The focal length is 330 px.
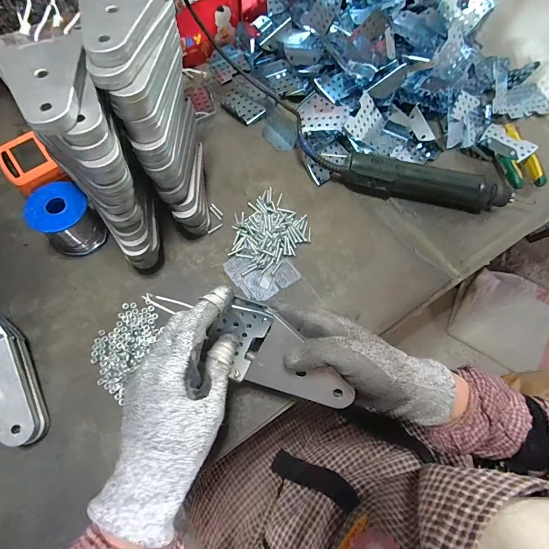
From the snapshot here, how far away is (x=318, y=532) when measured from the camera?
0.396 meters

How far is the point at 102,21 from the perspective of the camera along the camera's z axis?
0.240 metres

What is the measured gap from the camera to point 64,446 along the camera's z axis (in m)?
0.325

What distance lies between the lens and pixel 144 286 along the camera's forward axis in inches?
15.31

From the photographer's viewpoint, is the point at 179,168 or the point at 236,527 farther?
the point at 236,527

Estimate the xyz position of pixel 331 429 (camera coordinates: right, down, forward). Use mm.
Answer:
(90, 247, 527)

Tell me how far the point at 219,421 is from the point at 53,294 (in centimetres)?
26.7

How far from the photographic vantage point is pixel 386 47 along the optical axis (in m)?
0.477

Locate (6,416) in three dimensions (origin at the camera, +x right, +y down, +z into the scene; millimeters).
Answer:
(-246, 130, 304)

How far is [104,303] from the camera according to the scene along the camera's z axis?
0.380 m

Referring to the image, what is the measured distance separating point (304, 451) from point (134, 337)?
12.15 inches

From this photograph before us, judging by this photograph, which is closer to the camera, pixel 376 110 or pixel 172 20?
pixel 172 20

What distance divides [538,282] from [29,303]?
1.509 m

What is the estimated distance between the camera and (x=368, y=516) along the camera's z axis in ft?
1.016

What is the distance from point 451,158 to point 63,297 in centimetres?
55.4

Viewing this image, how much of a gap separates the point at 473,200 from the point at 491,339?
3.053 ft

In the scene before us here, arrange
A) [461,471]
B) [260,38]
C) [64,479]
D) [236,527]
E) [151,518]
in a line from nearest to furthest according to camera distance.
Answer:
[151,518], [461,471], [64,479], [236,527], [260,38]

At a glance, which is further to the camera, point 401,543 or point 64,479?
point 64,479

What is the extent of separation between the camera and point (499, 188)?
42.3 centimetres

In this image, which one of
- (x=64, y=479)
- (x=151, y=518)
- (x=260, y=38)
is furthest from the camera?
(x=260, y=38)

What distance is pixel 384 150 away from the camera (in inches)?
18.57

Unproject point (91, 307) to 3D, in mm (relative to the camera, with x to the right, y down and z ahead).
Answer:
(-209, 37, 377)

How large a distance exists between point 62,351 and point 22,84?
0.257 m
